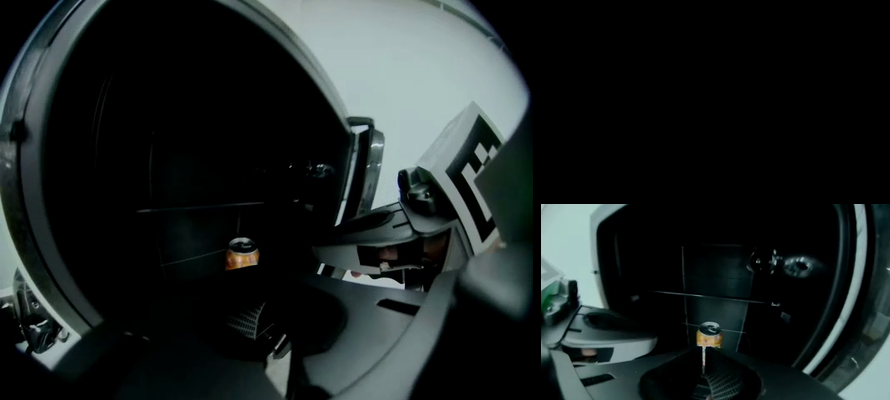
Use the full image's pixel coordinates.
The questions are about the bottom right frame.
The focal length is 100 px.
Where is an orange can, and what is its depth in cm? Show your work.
Position in the image: (709, 335)
Opposite edges: (696, 334), (722, 334)
Span in the image = 722 - 696 = 26 px
Real span: about 5.9 cm
Distance from the camera = focal length * real span / span in the image = 100 * 5.9 / 26 = 22.7 cm
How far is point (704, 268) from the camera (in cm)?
37.2
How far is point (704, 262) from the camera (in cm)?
36.5
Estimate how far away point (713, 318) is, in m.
0.435
